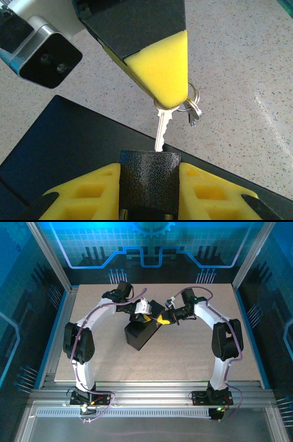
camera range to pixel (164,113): 10.5 centimetres.
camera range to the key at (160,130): 10.0 centimetres.
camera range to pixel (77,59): 15.3 centimetres.
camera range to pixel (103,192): 6.4 centimetres.
